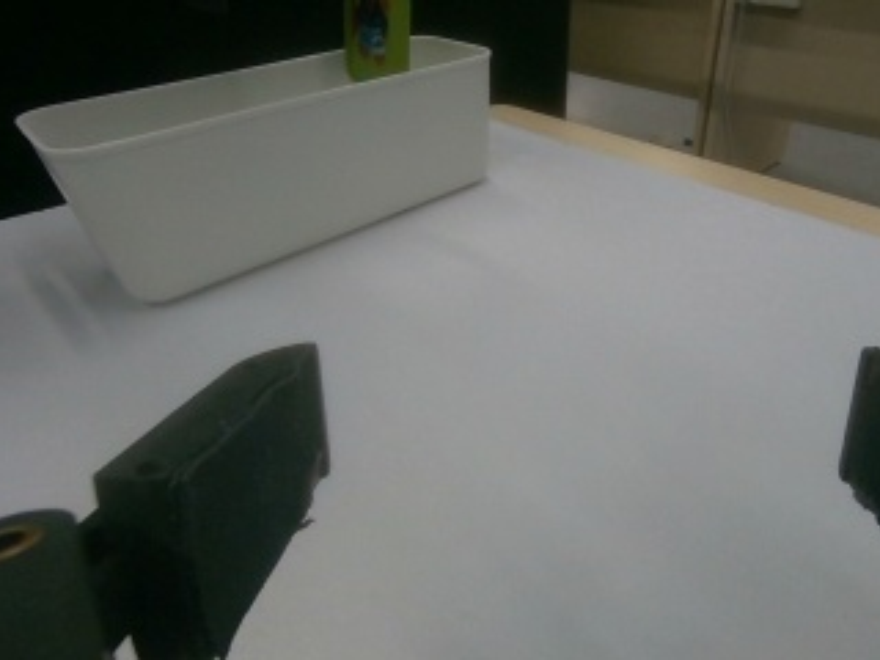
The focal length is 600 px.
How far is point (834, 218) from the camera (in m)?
0.452
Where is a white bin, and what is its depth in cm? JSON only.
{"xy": [218, 171], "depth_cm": 32.4}
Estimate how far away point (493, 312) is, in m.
0.333
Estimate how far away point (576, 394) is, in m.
0.277
